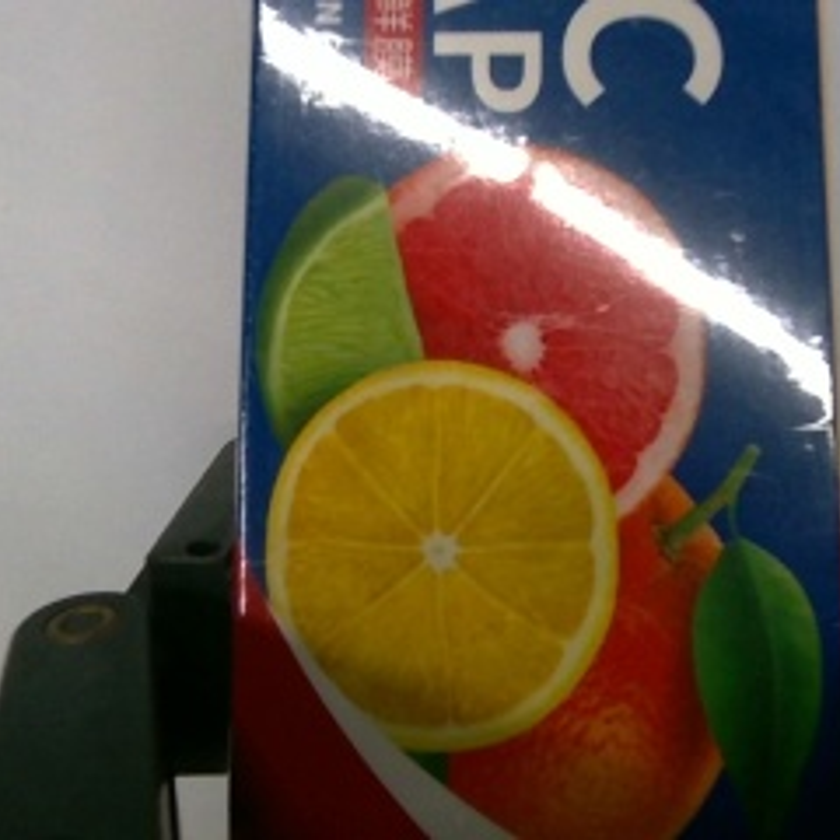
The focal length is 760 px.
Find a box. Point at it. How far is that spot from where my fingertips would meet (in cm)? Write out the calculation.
Where the fingertips would meet: at (492, 464), depth: about 11.2 cm
Box: at (540, 628), depth: about 5.7 cm
Forward = object depth - fingertip depth = 5.7 - 11.2 = -5.5 cm
Right of the fingertips: about -0.1 cm
Down from the fingertips: about 0.9 cm
Distance = sqrt(forward^2 + right^2 + down^2) = sqrt((-5.5)^2 + (-0.1)^2 + 0.9^2) = 5.6 cm
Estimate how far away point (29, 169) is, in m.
0.12
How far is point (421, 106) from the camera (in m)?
0.06
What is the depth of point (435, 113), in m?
0.06
